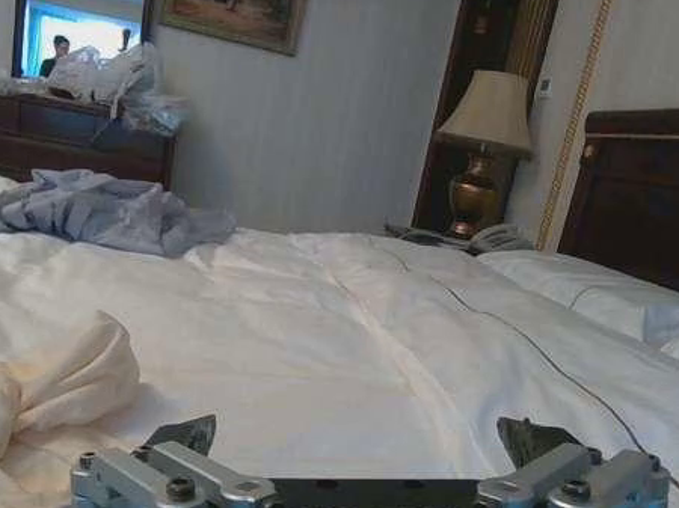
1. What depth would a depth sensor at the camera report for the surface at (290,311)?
95 centimeters
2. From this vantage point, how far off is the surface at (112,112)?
303 centimeters
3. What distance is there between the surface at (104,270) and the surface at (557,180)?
200 centimeters
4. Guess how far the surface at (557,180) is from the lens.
247 centimeters
